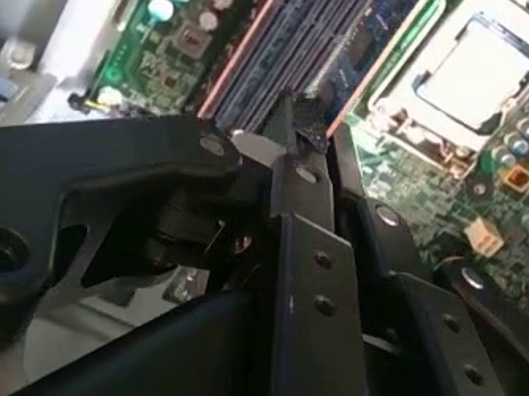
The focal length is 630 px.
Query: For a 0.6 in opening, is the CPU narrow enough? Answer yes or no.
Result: no
